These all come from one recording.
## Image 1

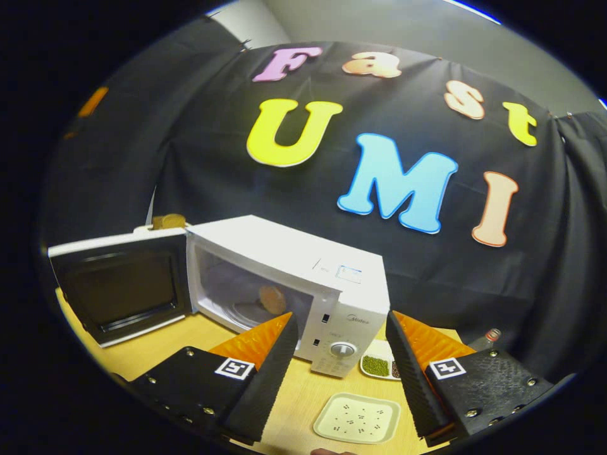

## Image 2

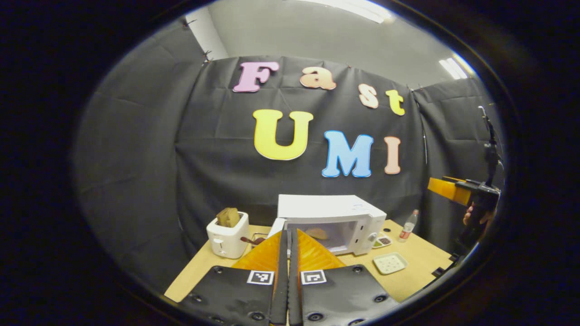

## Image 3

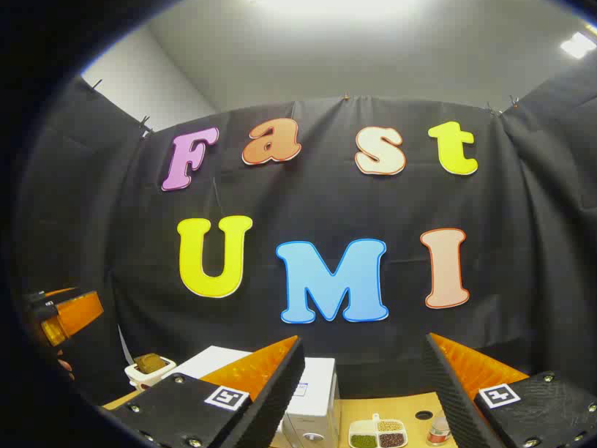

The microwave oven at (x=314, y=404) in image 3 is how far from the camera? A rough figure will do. 35 centimetres
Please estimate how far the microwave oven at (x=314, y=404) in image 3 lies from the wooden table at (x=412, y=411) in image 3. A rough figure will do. 41 centimetres
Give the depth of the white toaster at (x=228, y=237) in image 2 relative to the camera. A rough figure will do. 43 centimetres
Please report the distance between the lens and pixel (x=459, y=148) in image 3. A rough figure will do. 72 centimetres
